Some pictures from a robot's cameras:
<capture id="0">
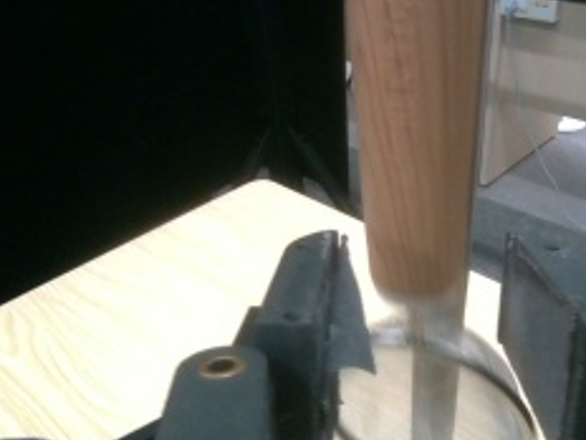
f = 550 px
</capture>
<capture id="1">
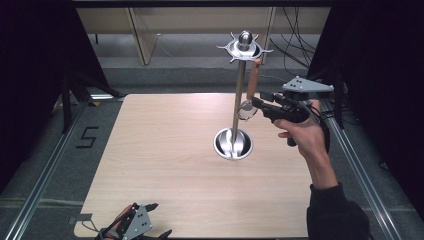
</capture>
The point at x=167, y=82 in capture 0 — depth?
116.9 centimetres
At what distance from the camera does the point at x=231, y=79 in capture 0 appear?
127.4 centimetres
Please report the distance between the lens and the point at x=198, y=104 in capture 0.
123.8 centimetres
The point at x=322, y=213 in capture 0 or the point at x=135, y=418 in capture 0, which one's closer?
the point at x=135, y=418 in capture 0
